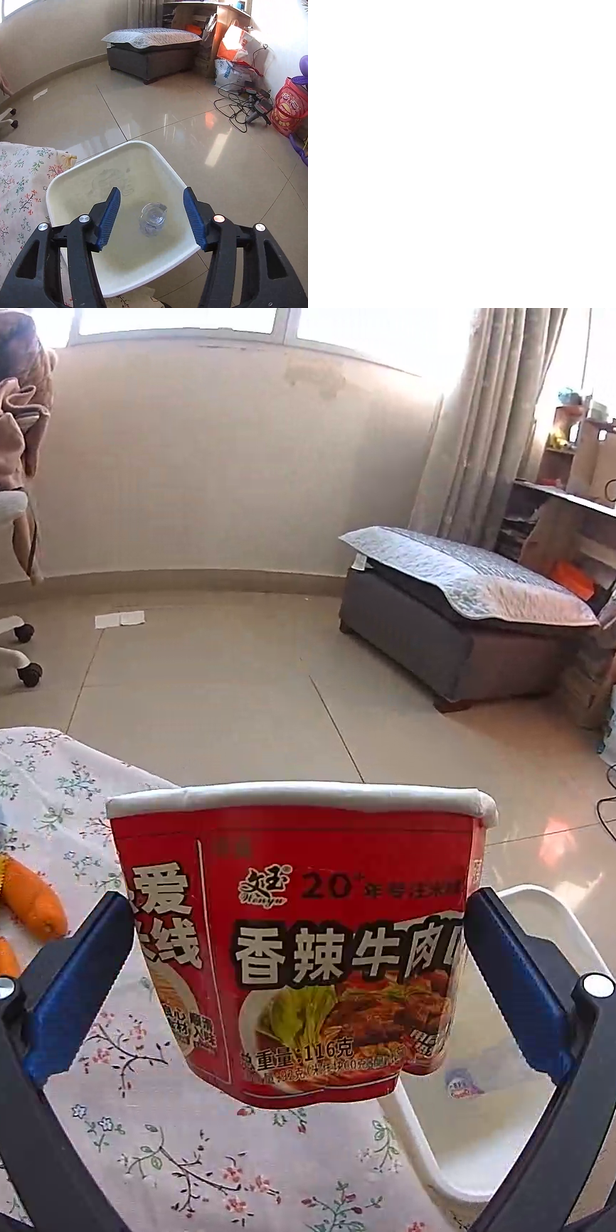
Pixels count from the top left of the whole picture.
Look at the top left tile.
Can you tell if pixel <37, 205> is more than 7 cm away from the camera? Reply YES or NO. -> YES
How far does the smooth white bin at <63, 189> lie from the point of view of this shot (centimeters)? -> 23.4 cm
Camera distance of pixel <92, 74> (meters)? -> 1.131 m
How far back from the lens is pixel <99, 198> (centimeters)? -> 33.3 cm
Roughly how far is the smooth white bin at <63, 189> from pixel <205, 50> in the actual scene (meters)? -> 1.296 m
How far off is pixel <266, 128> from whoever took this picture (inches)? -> 28.1 in
